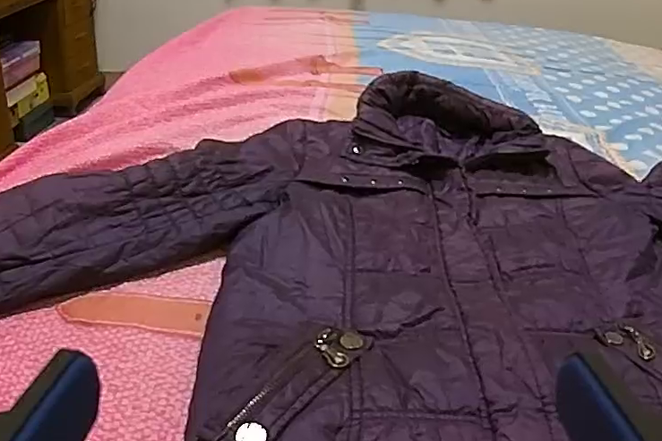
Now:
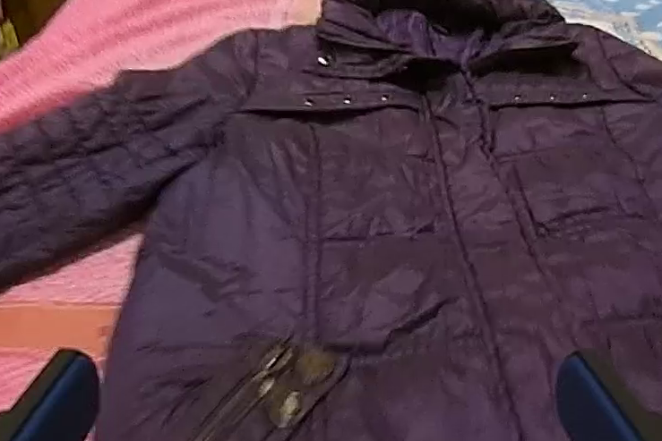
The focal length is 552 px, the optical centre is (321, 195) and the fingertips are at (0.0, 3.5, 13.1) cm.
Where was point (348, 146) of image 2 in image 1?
[372, 213]
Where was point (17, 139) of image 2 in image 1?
[131, 177]
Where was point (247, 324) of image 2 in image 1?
[305, 315]
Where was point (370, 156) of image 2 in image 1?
[388, 221]
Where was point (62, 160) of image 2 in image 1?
[165, 198]
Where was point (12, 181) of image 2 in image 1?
[126, 206]
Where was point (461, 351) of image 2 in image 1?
[446, 337]
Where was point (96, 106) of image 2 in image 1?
[190, 163]
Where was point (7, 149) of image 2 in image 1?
[123, 183]
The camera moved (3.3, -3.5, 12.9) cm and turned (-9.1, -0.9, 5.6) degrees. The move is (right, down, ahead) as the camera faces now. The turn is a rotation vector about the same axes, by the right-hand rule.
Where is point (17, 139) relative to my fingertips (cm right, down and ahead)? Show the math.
In image 1: (131, 177)
Lens distortion: too large to triangulate
Depth by eye ≈ 30.2 cm
Right of the camera ≈ -18.7 cm
Down from the camera ≈ -3.5 cm
Offset = (right, down, depth) - fingertips = (-18.7, -3.5, 30.2) - (0.0, 3.5, 13.1) = (-18.7, -7.0, 17.1) cm
If I closed now, would that point be between the fingertips? no
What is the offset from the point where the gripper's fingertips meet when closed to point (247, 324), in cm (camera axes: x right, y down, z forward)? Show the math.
In image 1: (305, 315)
Lens distortion: small
With the camera's turn undone = (305, 315) rotated by (9.1, 0.9, -5.6) degrees = (321, 226)
Parallax in y = 226 - 324 = -98 px
Pixels from centre = 226 - 195 = 31 px
Depth = (focal length · move down - pixels from centre · move ahead) / parallax = (552 · (-3.5) - 31 · 12.9) / (-98) = (-1932 - 399.9) / (-98) = -2331.9 / (-98) = 23.8 cm
Right of the camera ≈ -3.3 cm
Down from the camera ≈ 5.7 cm
Offset = (right, down, depth) - fingertips = (-3.3, 5.7, 23.8) - (0.0, 3.5, 13.1) = (-3.3, 2.2, 10.7) cm
If I closed now, would that point be between the fingertips? no
